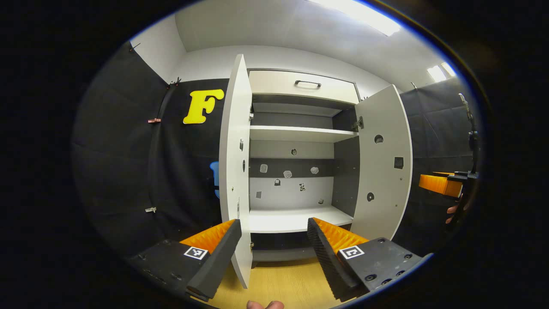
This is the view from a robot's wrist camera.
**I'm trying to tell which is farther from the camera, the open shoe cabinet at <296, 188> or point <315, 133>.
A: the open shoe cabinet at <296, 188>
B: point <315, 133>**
A

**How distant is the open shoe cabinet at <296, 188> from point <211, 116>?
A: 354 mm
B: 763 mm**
B

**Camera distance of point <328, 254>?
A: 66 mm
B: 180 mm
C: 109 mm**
A

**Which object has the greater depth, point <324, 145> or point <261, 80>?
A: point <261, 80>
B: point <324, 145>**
B

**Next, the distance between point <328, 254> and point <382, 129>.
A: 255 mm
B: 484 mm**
B

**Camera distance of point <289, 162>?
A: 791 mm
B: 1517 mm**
A

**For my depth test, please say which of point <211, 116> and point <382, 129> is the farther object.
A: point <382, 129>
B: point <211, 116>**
B

